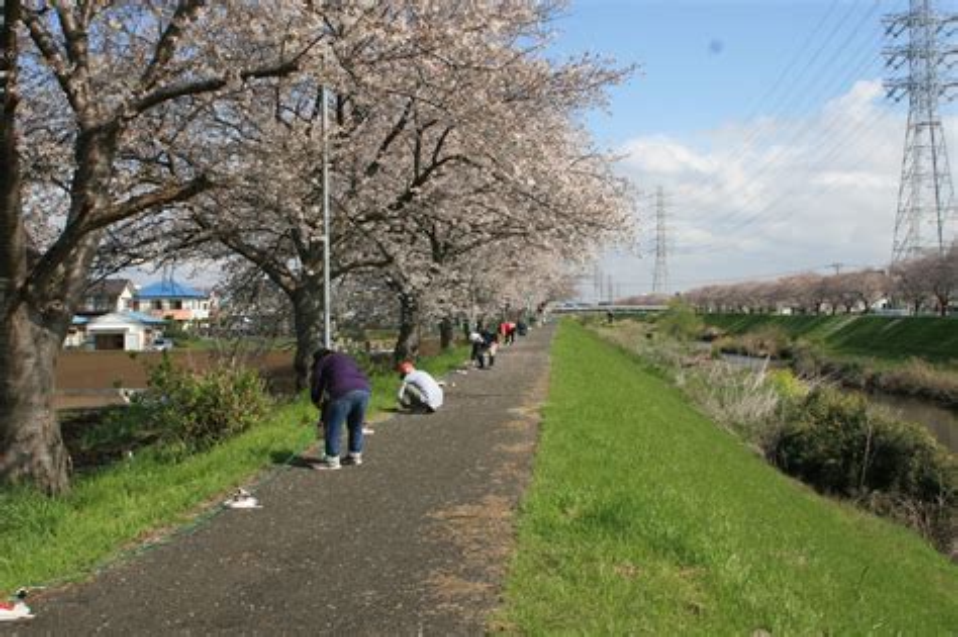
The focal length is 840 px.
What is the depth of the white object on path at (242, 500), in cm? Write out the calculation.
Opposite edges: (223, 503), (260, 503)
True span ≈ 35.1 cm
Span in pixels = 260 − 223 = 37 px
Depth = focal length × true span ÷ span in pixels = 840 × 35.1 ÷ 37 = 796.9 cm
